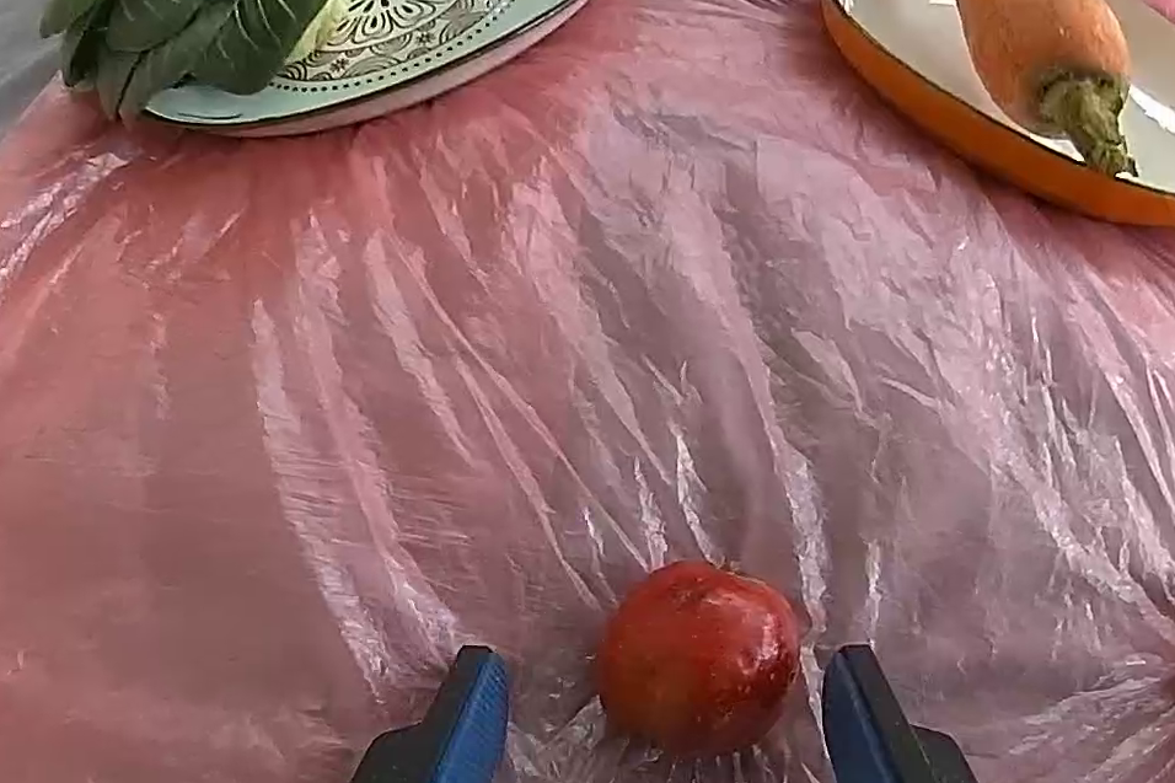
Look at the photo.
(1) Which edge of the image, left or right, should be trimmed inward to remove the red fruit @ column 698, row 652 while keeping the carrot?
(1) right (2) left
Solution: 2
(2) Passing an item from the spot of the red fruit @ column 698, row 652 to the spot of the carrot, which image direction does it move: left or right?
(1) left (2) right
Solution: 2
